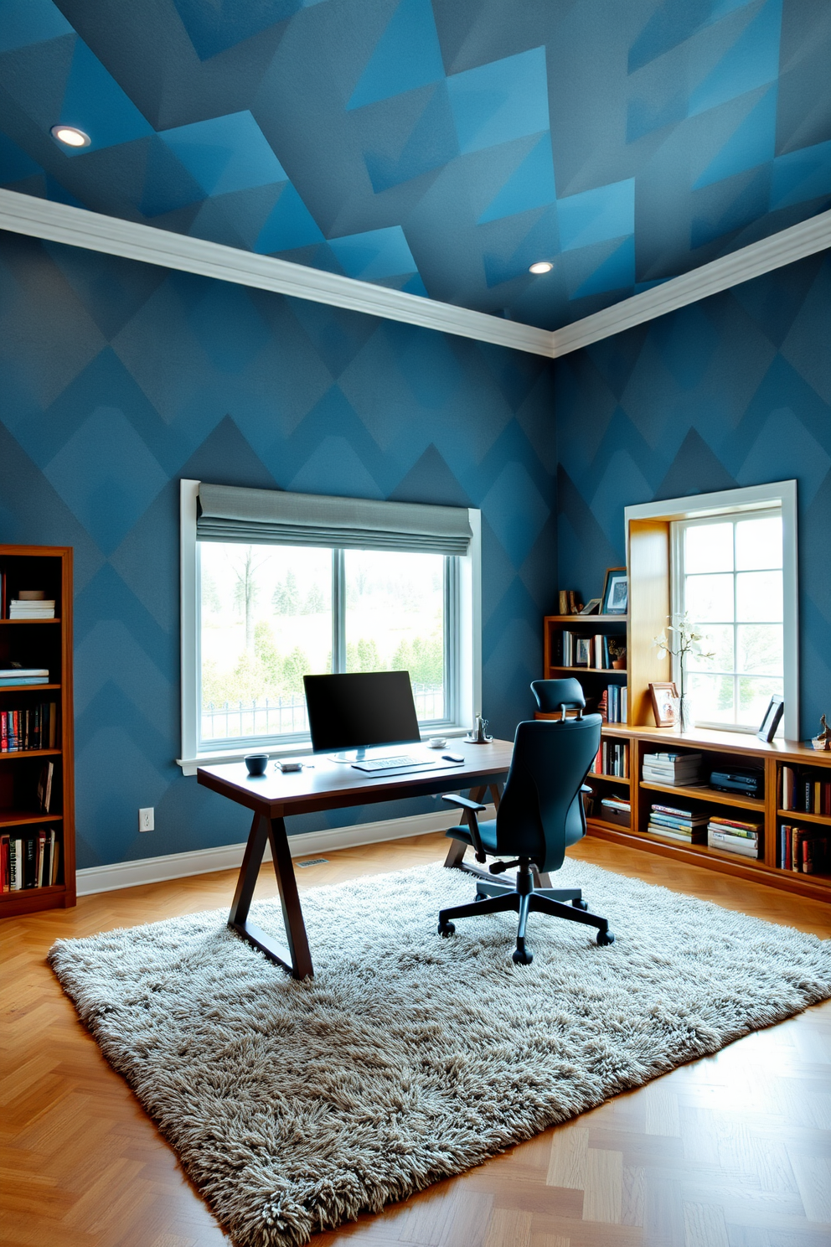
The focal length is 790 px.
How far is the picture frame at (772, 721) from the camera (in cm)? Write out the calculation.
Edge pixels: (781, 695), (762, 740)
True size ≈ 24.8 cm
Apparent size = √((781 - 762)² + (740 - 695)²) = 49 px
Depth = focal length · true size / apparent size = 790 · 24.8 / 49 = 399.8 cm
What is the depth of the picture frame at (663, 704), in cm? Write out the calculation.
Edge pixels: (661, 681), (670, 726)
True size ≈ 27.1 cm
Apparent size = √((670 - 661)² + (726 - 681)²) = 46 px
Depth = focal length · true size / apparent size = 790 · 27.1 / 46 = 465.4 cm
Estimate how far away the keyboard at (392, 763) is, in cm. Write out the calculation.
Edge pixels: (351, 767), (433, 761)
True size ≈ 34.2 cm
Apparent size = √((433 - 351)² + (767 - 761)²) = 82 px
Depth = focal length · true size / apparent size = 790 · 34.2 / 82 = 329.5 cm
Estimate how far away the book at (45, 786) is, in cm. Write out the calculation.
Edge pixels: (47, 760), (42, 812)
True size ≈ 22.7 cm
Apparent size = √((47 - 42)² + (812 - 760)²) = 52 px
Depth = focal length · true size / apparent size = 790 · 22.7 / 52 = 344.9 cm
